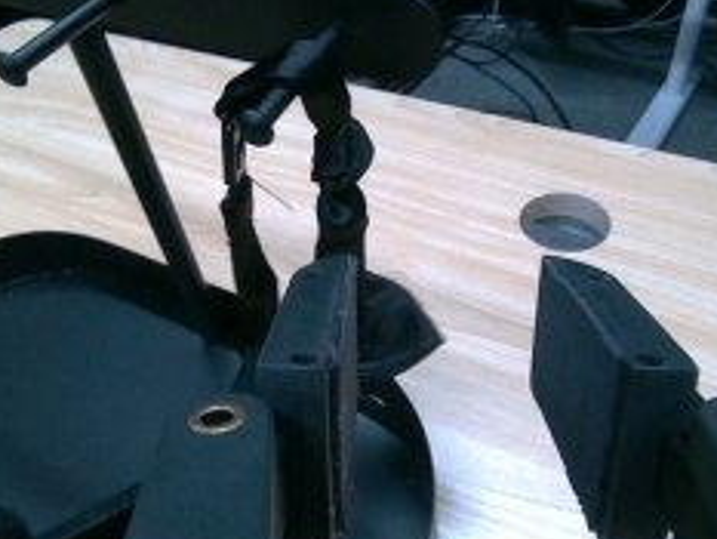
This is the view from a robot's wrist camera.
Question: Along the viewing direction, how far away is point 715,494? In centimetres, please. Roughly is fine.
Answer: 6

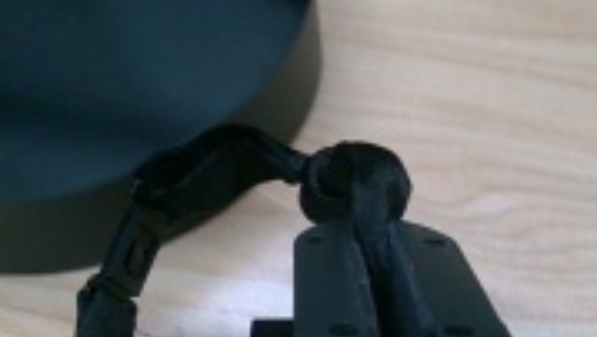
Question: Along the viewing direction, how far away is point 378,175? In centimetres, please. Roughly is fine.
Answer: 14

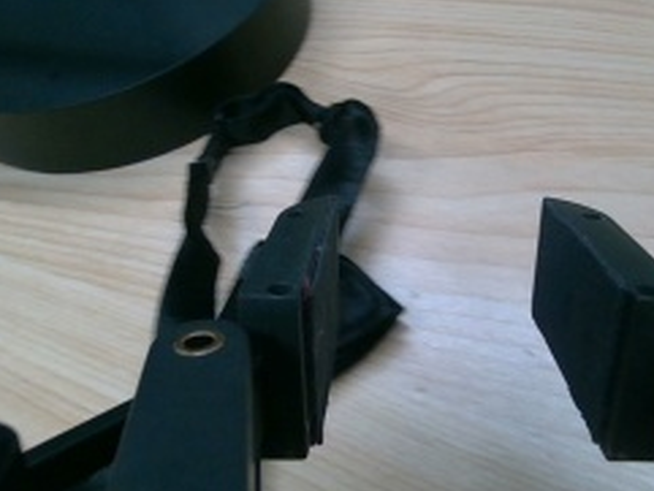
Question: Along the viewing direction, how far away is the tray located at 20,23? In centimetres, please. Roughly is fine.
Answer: 27

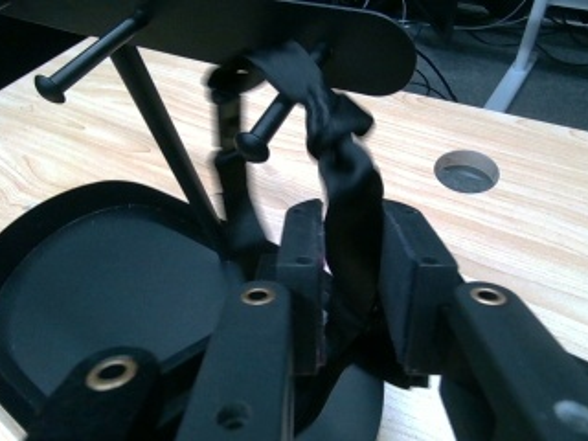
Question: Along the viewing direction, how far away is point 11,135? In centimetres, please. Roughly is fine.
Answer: 44

